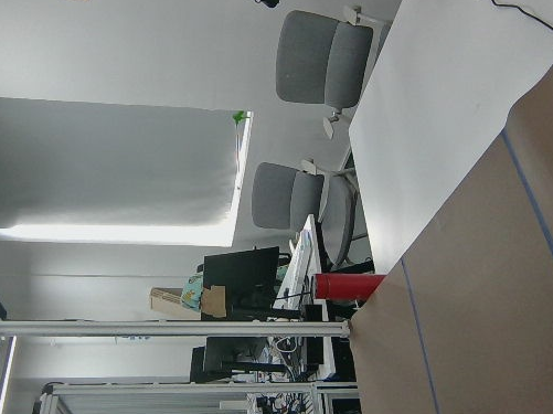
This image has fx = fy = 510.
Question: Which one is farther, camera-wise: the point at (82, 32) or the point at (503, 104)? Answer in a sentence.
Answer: Comparing the point at (503, 104) and the point at (82, 32), the more distant object is the point at (82, 32).

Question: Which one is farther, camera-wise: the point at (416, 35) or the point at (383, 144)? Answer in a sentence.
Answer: Comparing the point at (383, 144) and the point at (416, 35), the more distant object is the point at (383, 144).

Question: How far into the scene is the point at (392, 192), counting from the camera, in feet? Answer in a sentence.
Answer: Judging by eye, the point at (392, 192) is 4.6 feet from the camera.

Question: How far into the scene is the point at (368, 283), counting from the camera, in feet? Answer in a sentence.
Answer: In this image, the depth of the point at (368, 283) is roughly 4.2 feet.

